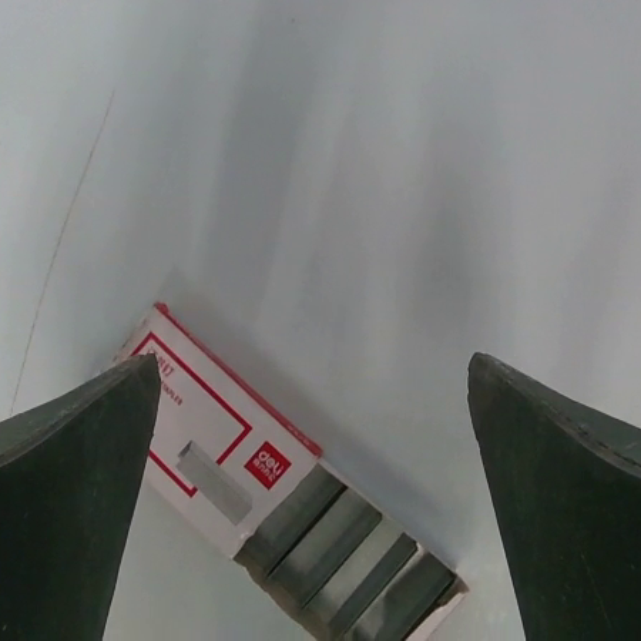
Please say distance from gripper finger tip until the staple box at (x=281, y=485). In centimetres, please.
3.9 centimetres.

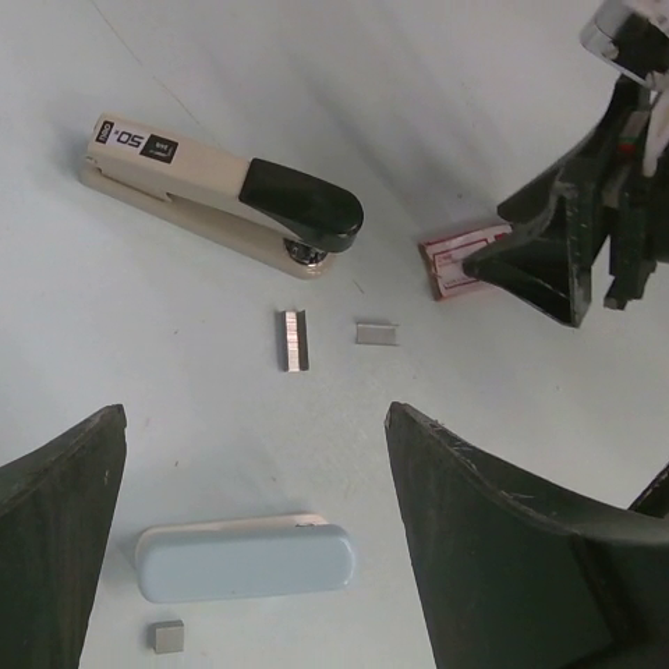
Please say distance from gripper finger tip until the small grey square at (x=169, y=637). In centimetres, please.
19.6 centimetres.

